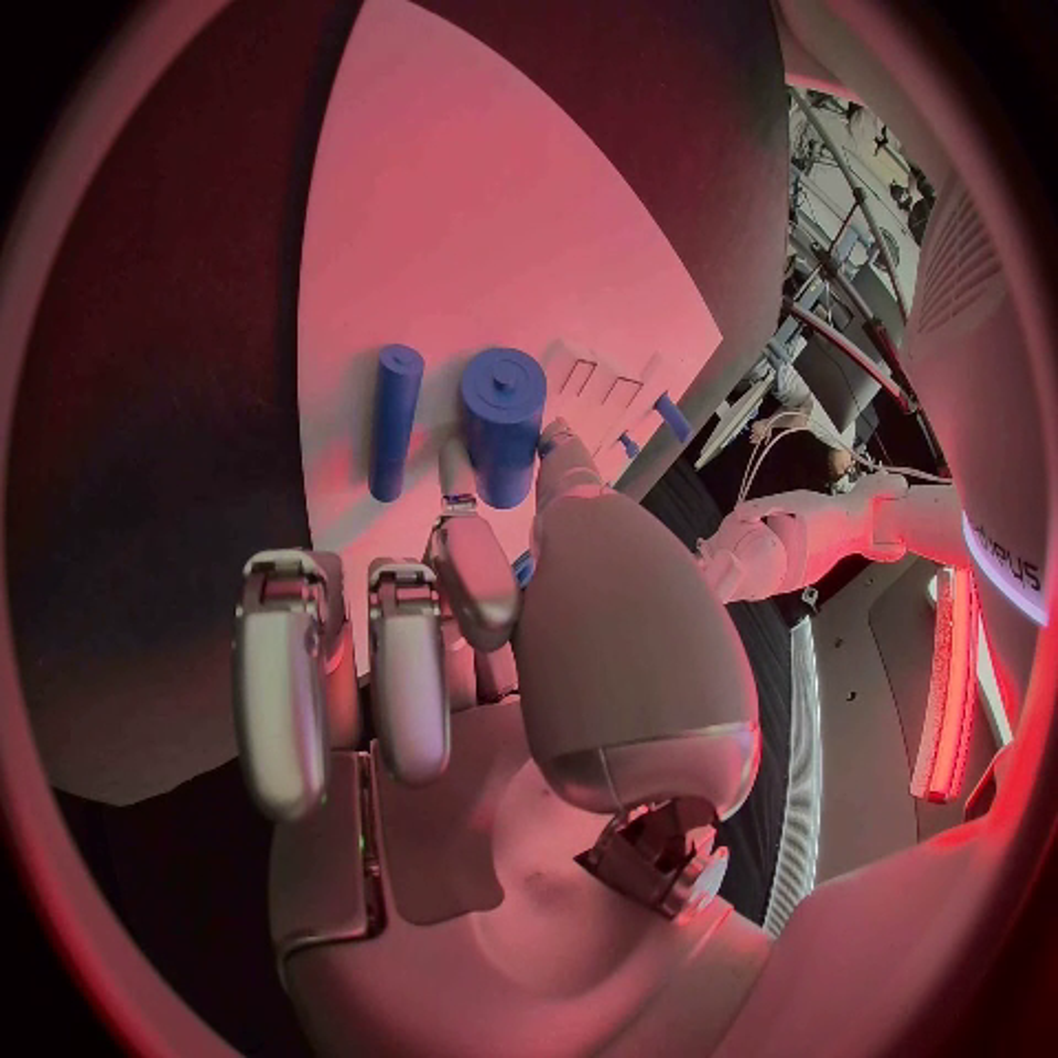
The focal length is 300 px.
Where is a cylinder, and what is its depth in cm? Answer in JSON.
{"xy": [501, 391], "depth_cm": 10.4}
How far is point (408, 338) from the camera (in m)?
0.086
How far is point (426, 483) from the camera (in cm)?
14.6
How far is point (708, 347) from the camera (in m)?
0.268
